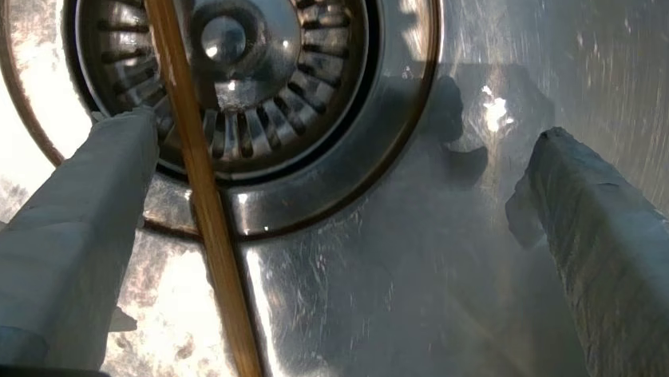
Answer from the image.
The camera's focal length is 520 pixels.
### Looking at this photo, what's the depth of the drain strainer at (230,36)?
Estimated at 14.8 cm.

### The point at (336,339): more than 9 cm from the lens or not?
yes

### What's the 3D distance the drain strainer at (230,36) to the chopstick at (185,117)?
approx 2.7 cm

